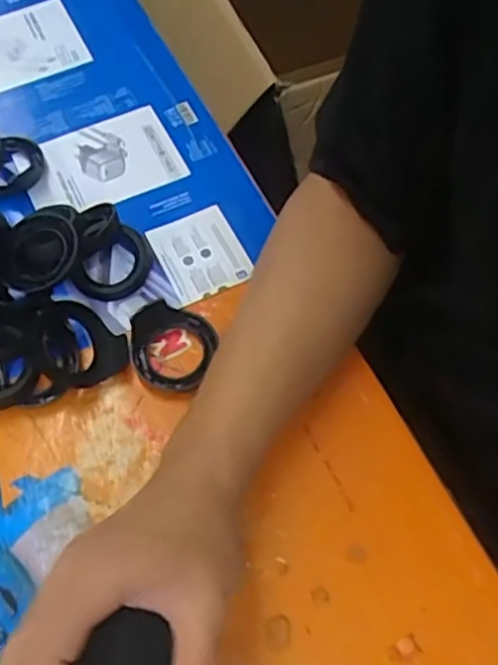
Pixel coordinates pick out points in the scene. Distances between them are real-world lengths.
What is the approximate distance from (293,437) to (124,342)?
5.33 inches

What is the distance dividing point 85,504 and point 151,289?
0.554ft

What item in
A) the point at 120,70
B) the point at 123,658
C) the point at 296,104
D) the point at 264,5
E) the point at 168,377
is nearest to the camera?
the point at 123,658

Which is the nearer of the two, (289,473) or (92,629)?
(92,629)

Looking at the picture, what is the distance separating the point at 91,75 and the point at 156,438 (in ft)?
1.174

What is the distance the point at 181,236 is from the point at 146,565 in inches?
10.91

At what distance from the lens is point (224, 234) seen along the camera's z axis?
0.533m

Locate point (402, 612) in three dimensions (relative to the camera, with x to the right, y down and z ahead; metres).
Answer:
(0.091, 0.166, 0.411)

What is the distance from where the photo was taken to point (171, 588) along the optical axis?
337 millimetres

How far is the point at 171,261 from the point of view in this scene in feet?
1.733

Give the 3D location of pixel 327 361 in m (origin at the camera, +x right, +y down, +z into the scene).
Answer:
(0.051, 0.019, 0.447)

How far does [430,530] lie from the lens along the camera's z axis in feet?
1.423

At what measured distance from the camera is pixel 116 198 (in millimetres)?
552

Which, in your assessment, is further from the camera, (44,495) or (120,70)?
(120,70)

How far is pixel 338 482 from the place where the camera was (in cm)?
44.6

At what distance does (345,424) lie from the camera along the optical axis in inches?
18.12

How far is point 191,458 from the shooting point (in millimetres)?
390

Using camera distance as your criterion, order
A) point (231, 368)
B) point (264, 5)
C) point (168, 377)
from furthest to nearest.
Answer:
point (264, 5), point (168, 377), point (231, 368)

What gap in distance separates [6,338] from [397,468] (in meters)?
0.282

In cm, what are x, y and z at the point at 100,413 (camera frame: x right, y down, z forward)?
(-10.3, 5.6, 46.7)

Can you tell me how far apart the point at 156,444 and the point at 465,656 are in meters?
0.224

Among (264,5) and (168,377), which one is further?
(264,5)

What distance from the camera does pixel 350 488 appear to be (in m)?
0.445
